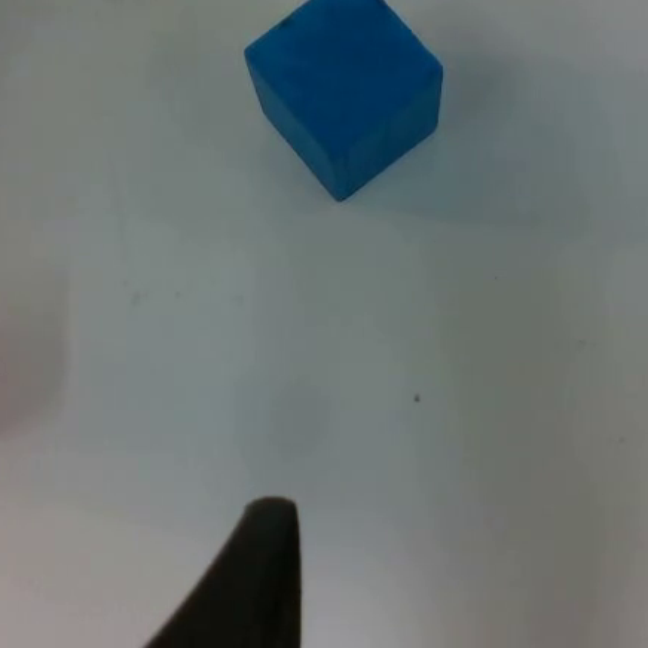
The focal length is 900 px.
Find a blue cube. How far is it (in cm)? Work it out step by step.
Position in the image: (344, 82)
Endpoints: (292, 11), (403, 155)
Size in the image = √((403 − 292)² + (155 − 11)²) = 182 px
True size ≈ 6.7 cm
Distance from the camera = focal length × true size / size in the image = 900 × 6.7 / 182 = 33.1 cm
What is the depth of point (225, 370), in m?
0.34
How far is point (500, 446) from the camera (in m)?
0.33
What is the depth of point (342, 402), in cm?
33.3
